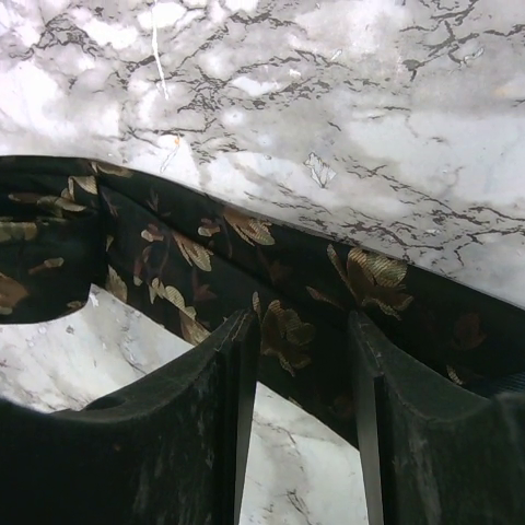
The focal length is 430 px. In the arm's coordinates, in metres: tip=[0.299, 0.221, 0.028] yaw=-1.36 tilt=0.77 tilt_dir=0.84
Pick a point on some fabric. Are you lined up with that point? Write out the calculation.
Fabric: pixel (56, 226)
Going straight down, the gripper lands at: (313, 314)
Offset right in the image ≈ -0.107 m
Offset up in the image ≈ 0.029 m
Image right, in the arm's axes = (cos(yaw), sin(yaw)) = (cos(-1.36), sin(-1.36)) = (0.209, -0.978)
Image up, in the arm's axes = (-sin(yaw), cos(yaw)) = (0.978, 0.209)
Move = offset right × image right + offset up × image up = -0.107 × (0.209, -0.978) + 0.029 × (0.978, 0.209) = (0.006, 0.111) m
New position = tip + move = (0.299, 0.221) + (0.006, 0.111) = (0.305, 0.332) m
Length of the move = √(0.006² + 0.111²) = 0.111 m
Lined up (within 0.02 m)? 0.111 ≥ 0.02, so no
